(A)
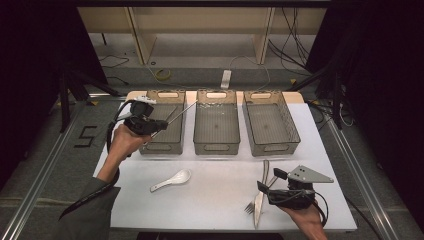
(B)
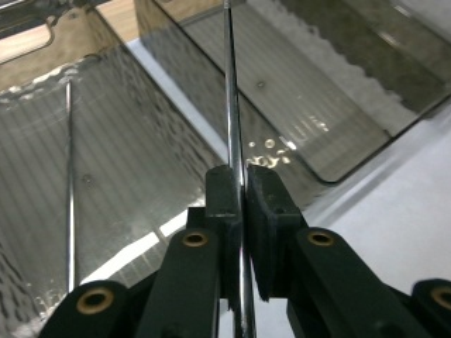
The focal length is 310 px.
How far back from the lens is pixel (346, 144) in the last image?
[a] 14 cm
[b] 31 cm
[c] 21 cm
[b] 31 cm
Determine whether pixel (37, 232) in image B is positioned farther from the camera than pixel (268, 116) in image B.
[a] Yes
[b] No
[b] No
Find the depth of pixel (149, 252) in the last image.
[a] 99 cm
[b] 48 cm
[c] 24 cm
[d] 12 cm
[c] 24 cm
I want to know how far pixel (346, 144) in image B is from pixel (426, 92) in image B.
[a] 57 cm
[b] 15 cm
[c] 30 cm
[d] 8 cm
[d] 8 cm
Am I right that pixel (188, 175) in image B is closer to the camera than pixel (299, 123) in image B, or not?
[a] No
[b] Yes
[b] Yes
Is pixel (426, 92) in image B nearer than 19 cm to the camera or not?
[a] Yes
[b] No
[b] No
